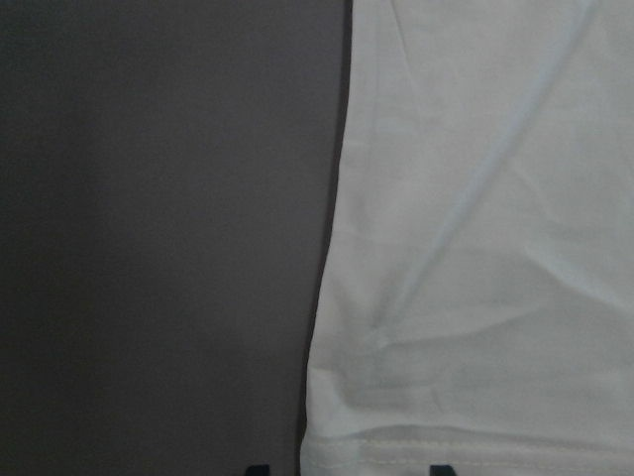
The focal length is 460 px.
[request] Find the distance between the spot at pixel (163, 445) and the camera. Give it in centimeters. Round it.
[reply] The distance between the lens and the spot at pixel (163, 445) is 16 centimeters.
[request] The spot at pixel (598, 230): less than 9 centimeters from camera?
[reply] No
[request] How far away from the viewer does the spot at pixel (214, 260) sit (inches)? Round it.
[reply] The distance from the camera to the spot at pixel (214, 260) is 6 inches.
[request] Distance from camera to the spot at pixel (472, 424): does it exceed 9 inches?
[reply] No
